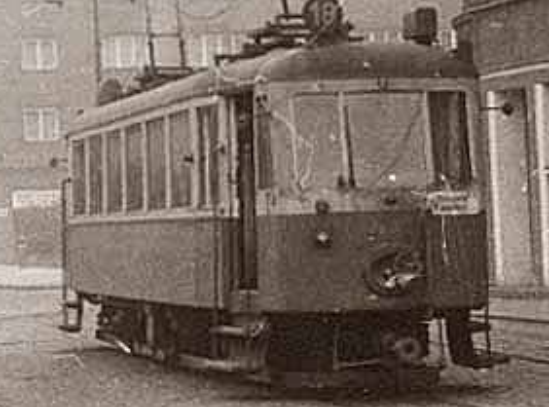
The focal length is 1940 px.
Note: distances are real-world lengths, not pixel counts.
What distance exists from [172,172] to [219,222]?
63.4 inches

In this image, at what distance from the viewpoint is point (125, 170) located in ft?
64.3

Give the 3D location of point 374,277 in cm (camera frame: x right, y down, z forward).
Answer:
(78, 58, 1523)

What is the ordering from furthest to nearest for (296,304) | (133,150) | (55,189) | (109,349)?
(55,189) > (109,349) > (133,150) > (296,304)

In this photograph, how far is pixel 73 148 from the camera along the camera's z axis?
22497mm

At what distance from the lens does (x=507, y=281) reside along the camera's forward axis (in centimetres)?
3382

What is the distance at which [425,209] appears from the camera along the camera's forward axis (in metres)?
15.4

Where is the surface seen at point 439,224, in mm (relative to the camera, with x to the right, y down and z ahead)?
(1294, 167, 15363)

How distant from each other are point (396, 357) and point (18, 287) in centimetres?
3018

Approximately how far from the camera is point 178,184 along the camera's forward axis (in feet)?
57.2

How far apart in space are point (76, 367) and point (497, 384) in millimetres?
5600

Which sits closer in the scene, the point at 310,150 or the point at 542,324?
the point at 310,150

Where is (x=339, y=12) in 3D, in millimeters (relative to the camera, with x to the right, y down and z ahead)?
(542, -1580, 16039)

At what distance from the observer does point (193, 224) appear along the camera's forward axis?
16831 millimetres

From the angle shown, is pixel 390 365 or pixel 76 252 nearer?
pixel 390 365

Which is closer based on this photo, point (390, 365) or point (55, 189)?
point (390, 365)

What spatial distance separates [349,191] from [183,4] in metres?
58.9

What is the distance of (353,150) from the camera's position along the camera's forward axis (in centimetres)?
1545

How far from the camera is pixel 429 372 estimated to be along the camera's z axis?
16.6m

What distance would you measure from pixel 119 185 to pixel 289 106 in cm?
468

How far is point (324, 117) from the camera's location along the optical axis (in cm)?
1546

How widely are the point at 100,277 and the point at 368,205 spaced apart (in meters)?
6.28

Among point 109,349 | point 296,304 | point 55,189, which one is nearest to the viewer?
point 296,304
